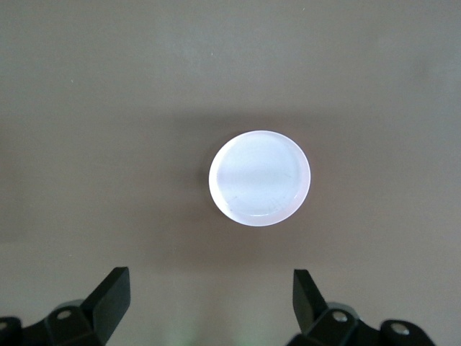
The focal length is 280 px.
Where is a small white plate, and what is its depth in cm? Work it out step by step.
Location: (260, 171)
Endpoints: (209, 178), (310, 178)
Size in the image = 310 − 209 = 101 px
Actual size ≈ 18.4 cm
Depth = focal length × actual size / size in the image = 280 × 18.4 / 101 = 51.0 cm
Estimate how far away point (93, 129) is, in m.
0.493
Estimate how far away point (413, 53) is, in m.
0.459
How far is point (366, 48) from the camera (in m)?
0.456
